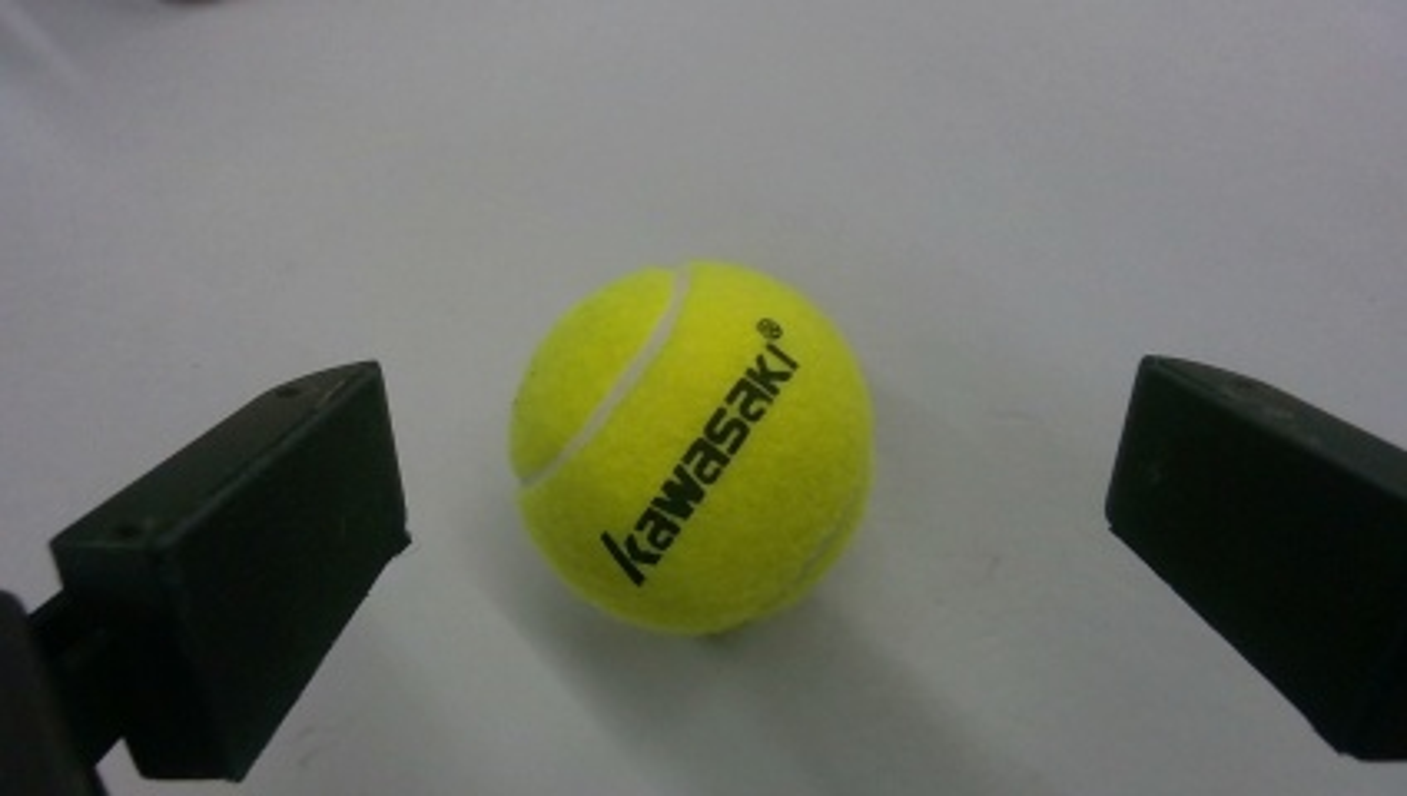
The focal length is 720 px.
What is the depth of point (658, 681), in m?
0.15
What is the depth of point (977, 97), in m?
0.25
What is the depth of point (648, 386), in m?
0.11
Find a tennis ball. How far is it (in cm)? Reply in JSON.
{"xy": [691, 436], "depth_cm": 10.6}
